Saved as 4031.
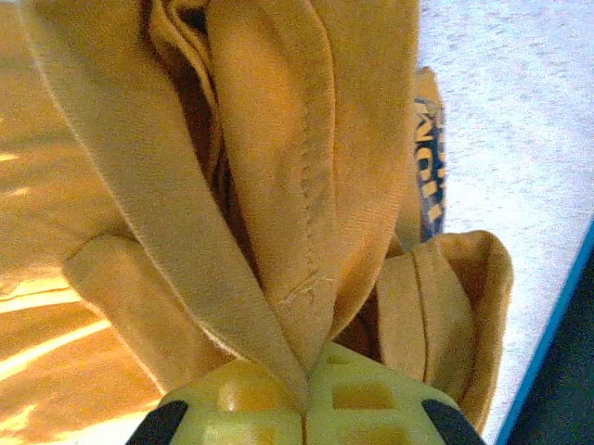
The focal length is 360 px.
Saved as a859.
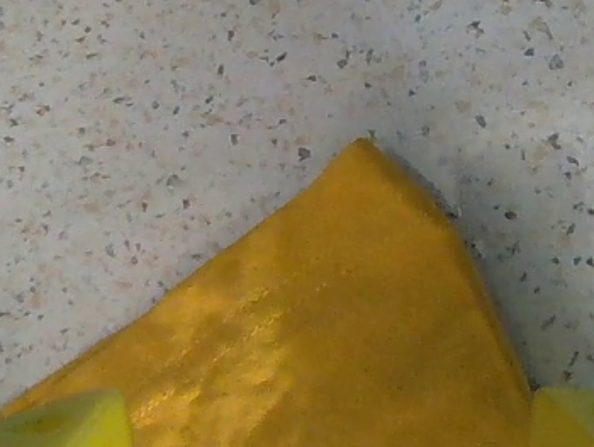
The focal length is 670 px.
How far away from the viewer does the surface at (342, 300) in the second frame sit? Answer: The z-distance from the camera to the surface at (342, 300) in the second frame is 6.2 inches.
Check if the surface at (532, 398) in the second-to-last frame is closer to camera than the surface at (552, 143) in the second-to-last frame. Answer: no
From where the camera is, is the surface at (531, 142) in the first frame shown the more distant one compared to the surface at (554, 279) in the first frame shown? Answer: no
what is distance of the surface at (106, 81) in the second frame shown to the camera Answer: From the lens, the surface at (106, 81) in the second frame shown is about 7.2 inches away.
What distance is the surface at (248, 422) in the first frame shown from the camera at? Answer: The depth at the surface at (248, 422) in the first frame shown is 2.4 inches.
